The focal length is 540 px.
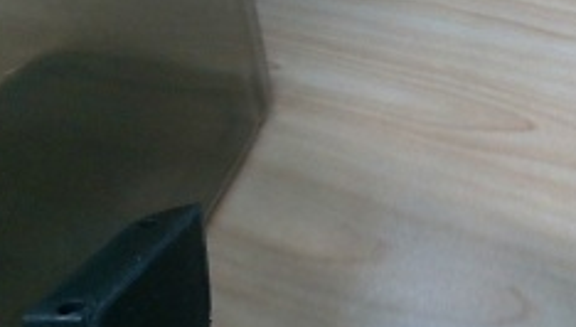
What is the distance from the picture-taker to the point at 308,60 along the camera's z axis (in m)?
0.213

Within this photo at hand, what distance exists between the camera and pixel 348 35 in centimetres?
21.8

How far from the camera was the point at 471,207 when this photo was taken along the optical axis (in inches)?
6.03

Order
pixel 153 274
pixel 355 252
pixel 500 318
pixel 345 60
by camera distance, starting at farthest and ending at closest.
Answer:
1. pixel 345 60
2. pixel 355 252
3. pixel 500 318
4. pixel 153 274

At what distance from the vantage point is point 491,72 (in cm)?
18.8

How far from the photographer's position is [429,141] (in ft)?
0.570

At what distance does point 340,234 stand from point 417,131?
4.7cm

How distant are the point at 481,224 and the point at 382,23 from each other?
10.4 centimetres

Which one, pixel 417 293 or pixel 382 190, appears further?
pixel 382 190

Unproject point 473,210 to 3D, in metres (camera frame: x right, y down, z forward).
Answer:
(0.055, 0.014, 0.153)

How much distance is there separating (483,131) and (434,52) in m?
0.044

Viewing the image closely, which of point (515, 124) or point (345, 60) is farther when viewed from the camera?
point (345, 60)

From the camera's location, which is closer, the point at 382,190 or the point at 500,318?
the point at 500,318

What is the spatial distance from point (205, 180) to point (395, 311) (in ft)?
0.260

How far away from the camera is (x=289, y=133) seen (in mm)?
190

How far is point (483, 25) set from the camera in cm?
20.5

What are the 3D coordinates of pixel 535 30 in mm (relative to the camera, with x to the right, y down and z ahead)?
(94, -51, 197)

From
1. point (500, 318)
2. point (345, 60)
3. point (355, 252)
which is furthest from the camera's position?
point (345, 60)

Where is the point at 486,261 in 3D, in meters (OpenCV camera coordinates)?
(0.055, 0.027, 0.141)

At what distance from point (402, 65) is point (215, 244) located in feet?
0.313

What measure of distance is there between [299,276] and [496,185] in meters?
0.065

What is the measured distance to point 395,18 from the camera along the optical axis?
0.219m

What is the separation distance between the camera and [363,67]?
204 millimetres
